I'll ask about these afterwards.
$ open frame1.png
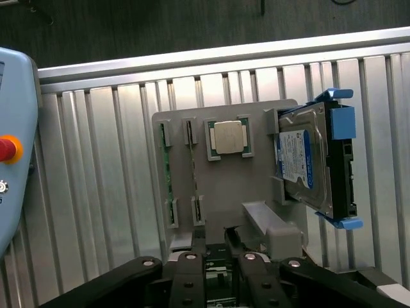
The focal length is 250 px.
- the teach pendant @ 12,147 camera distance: 31.2 centimeters.
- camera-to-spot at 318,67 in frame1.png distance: 36.4 centimeters.
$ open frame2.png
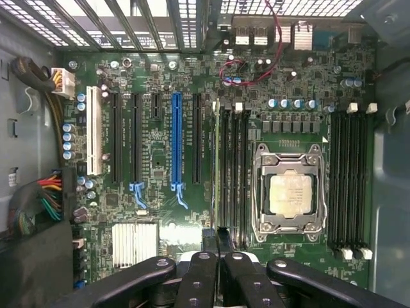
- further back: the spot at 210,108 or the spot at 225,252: The spot at 210,108.
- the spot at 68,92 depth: 23.9 centimeters.
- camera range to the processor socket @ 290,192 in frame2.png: 25.7 centimeters.
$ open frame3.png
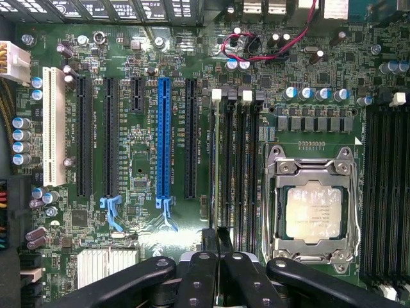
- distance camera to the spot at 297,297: 9.2 centimeters.
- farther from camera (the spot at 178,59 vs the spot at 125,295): The spot at 178,59.
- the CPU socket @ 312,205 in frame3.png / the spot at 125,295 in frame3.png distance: 15.9 centimeters.
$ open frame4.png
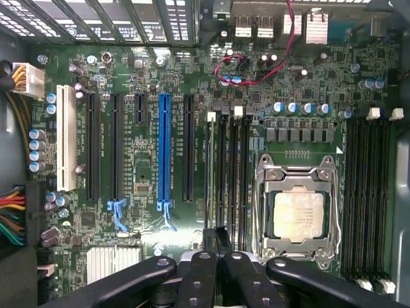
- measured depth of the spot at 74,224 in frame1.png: 36.6 centimeters.
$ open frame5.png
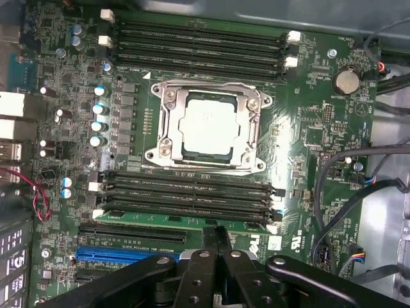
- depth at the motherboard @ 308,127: 21.7 centimeters.
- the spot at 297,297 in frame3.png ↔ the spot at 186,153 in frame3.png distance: 12.6 centimeters.
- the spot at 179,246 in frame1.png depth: 32.9 centimeters.
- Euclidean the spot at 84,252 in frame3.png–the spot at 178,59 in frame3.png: 16.4 centimeters.
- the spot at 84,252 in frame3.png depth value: 19.1 centimeters.
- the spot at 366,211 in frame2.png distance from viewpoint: 26.5 centimeters.
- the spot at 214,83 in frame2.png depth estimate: 25.7 centimeters.
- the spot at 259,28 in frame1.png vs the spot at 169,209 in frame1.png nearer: The spot at 169,209 in frame1.png.
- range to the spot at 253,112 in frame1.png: 35.8 centimeters.
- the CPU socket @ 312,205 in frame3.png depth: 19.5 centimeters.
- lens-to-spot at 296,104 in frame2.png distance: 25.4 centimeters.
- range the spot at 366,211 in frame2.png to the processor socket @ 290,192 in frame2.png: 8.8 centimeters.
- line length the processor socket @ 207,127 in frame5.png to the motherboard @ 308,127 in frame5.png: 8.8 centimeters.
